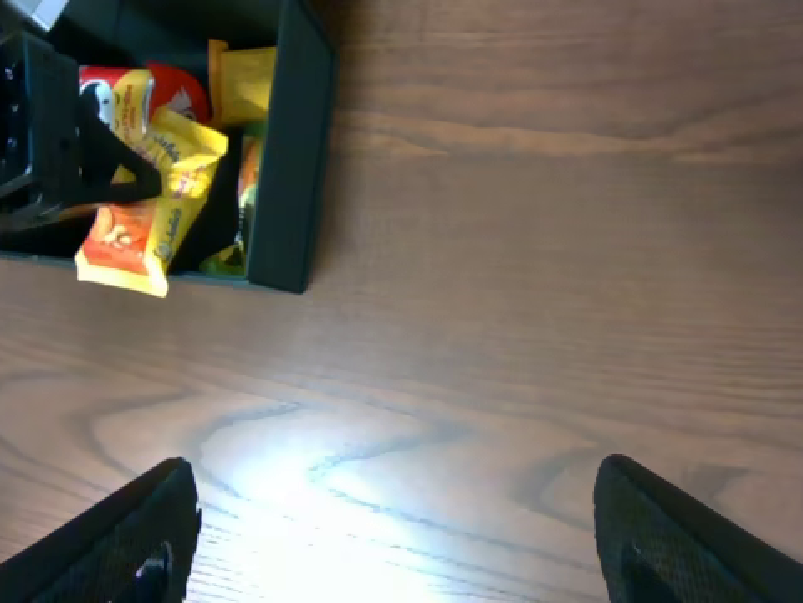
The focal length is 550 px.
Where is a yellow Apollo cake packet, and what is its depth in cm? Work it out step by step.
Location: (138, 231)
Edge pixels: (116, 285), (188, 119)
Span in pixels = √((188 - 116)² + (285 - 119)²) = 181 px
Actual span ≈ 11.0 cm
Depth = focal length · actual span / span in pixels = 550 · 11.0 / 181 = 33.4 cm
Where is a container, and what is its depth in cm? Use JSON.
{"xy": [134, 32], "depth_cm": 38.8}
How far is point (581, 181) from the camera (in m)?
0.35
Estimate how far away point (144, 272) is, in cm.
31.3
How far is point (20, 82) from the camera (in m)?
0.23
